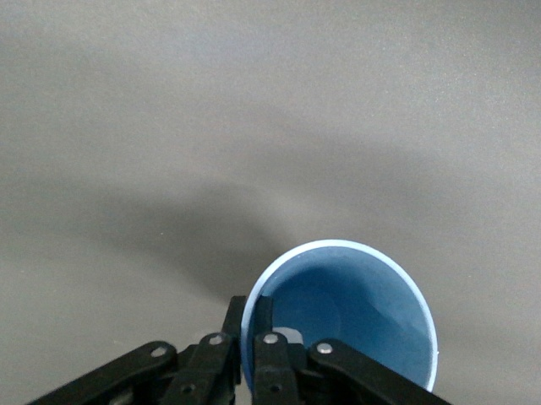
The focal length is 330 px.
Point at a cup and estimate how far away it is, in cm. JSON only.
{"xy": [336, 288], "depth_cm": 19.6}
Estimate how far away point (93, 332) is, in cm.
27.9
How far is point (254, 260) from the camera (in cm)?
25.8
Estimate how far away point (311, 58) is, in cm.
19.0
